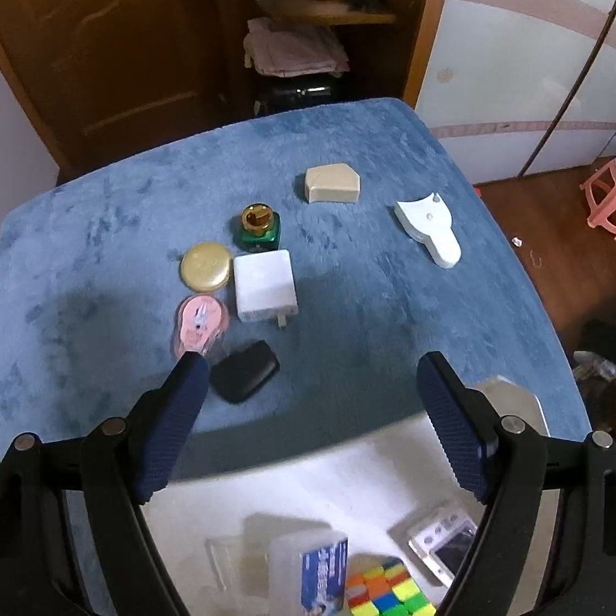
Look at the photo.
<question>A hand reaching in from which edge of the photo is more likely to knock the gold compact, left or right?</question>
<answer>left</answer>
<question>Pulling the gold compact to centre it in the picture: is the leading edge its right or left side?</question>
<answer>right</answer>
